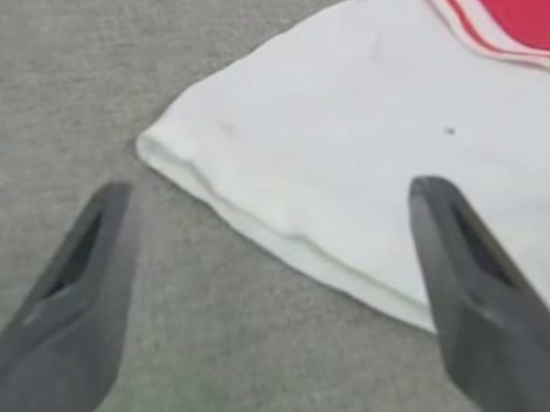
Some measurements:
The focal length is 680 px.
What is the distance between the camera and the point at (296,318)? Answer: 0.171 m
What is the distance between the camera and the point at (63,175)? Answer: 0.178 m
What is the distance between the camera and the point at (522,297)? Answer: 0.082 m
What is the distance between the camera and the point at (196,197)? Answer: 0.183 m
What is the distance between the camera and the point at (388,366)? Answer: 0.170 m
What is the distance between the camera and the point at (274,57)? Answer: 0.209 m
